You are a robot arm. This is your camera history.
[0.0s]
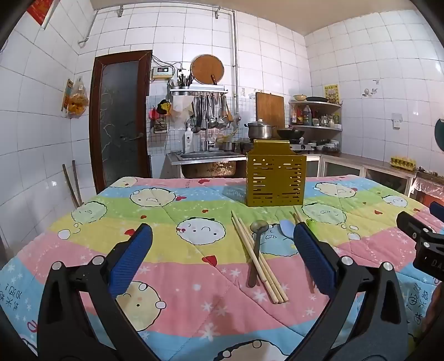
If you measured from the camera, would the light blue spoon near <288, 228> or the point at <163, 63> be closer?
The light blue spoon near <288, 228>

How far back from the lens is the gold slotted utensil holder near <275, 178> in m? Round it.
0.4 m

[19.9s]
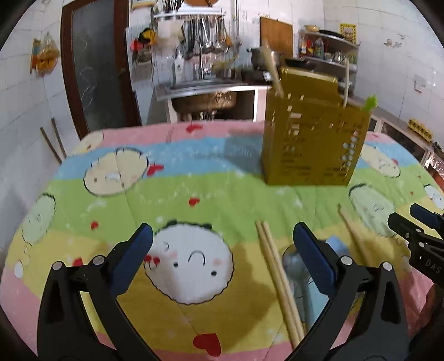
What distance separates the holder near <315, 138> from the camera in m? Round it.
0.2 m

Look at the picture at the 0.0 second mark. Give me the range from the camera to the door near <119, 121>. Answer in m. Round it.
1.4 m

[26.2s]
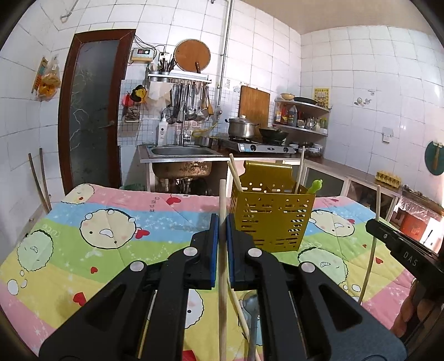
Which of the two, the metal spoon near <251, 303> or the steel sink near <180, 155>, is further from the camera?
The steel sink

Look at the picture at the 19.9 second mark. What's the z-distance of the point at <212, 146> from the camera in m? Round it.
0.3 m

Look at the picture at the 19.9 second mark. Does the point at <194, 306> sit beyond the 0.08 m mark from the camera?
Yes

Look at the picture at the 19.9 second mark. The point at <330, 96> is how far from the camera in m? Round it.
0.2 m

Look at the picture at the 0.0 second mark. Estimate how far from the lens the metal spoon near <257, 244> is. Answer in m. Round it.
0.3 m

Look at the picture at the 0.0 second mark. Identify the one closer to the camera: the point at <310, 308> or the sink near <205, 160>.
The point at <310, 308>

